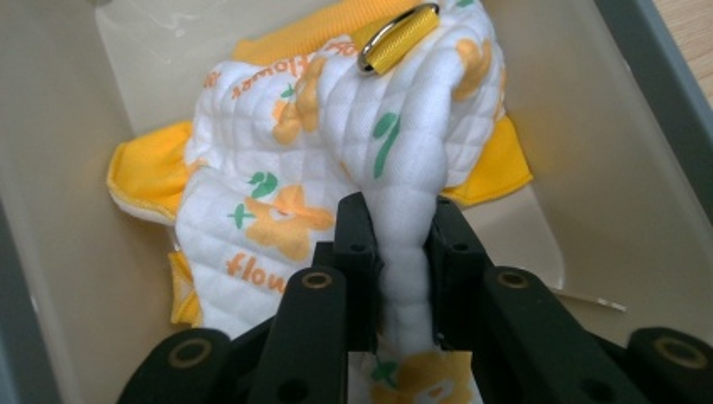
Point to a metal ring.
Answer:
[367, 59]

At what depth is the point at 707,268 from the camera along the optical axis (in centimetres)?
10.8

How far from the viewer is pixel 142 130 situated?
0.591ft

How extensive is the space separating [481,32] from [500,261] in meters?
0.13

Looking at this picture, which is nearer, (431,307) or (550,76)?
(431,307)

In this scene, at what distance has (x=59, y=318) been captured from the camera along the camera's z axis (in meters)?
0.10

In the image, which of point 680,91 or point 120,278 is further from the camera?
point 120,278

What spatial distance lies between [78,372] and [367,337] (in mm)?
86

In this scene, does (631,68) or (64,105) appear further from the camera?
(64,105)

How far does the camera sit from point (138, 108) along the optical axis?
0.18 meters

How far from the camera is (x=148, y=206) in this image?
143 millimetres

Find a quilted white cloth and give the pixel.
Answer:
(337, 159)

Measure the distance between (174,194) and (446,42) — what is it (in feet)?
0.39

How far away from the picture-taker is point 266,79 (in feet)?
0.37

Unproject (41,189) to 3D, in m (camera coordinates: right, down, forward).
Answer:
(-0.099, -0.004, 0.114)

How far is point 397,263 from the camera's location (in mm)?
78

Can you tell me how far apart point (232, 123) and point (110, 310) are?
0.07 meters

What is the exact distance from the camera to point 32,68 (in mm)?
132

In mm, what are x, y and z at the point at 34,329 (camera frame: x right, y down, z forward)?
(-84, 34, 95)
